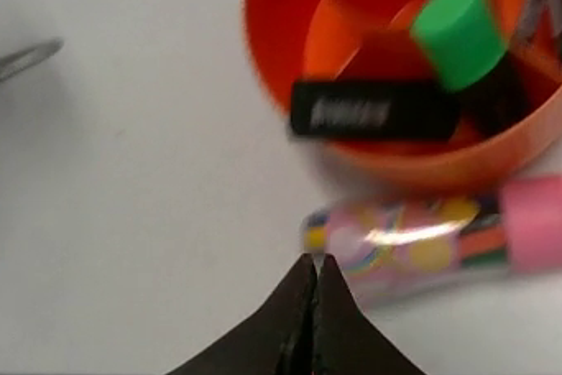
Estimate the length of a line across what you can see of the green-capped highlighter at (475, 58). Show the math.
Physical size ≈ 2.6 cm
Endpoints: (438, 77), (505, 44)
Size in pixels = √((505 − 438)² + (77 − 44)²) = 75 px
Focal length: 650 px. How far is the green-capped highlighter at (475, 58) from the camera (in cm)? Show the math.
Distance from the camera = focal length × physical size ÷ size in pixels = 650 × 2.6 ÷ 75 = 22.5 cm
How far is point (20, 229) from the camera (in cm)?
40.9
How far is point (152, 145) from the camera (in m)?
0.389
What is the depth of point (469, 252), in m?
0.286
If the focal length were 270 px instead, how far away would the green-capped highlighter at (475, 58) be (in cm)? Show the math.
Distance from the camera = focal length × physical size ÷ size in pixels = 270 × 2.6 ÷ 75 = 9.4 cm
